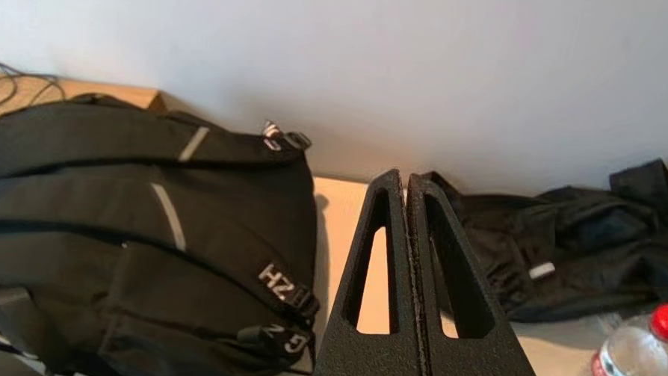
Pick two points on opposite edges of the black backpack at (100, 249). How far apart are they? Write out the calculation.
True size ≈ 32.7 cm
Edge pixels: (84, 374), (120, 100)
Size in the image = sqrt((120 - 84)^2 + (374 - 100)^2) = 276 px
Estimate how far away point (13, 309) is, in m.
0.44
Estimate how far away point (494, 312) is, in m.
0.09
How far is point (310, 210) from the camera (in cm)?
64.7
